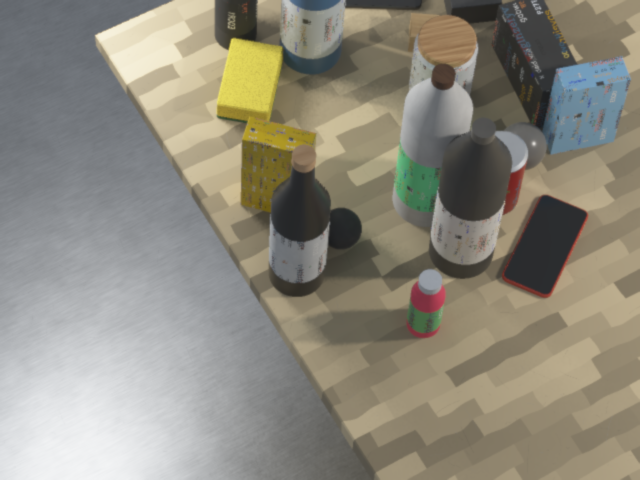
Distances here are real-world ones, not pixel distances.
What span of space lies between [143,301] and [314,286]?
864 mm

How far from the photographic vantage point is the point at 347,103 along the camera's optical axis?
3.33m

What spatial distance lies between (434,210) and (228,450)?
859mm

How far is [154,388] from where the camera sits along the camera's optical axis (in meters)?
3.90

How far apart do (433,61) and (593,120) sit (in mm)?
235

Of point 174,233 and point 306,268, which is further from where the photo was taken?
point 174,233

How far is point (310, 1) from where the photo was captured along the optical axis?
10.477 ft

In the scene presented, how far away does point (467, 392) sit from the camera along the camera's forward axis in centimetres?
311.2

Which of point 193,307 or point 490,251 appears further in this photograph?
point 193,307

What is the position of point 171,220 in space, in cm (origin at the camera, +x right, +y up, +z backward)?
(-25.3, 3.3, -405.5)

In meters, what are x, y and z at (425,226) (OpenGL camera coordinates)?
(0.143, 0.018, -3.232)

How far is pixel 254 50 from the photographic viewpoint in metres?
3.32

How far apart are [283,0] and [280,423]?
2.923ft

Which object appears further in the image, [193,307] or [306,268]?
[193,307]

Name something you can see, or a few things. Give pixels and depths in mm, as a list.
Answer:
- bottle (470, 201): 3018 mm

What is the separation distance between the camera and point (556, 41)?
10.731ft

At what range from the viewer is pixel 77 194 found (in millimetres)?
4073

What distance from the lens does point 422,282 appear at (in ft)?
10.02
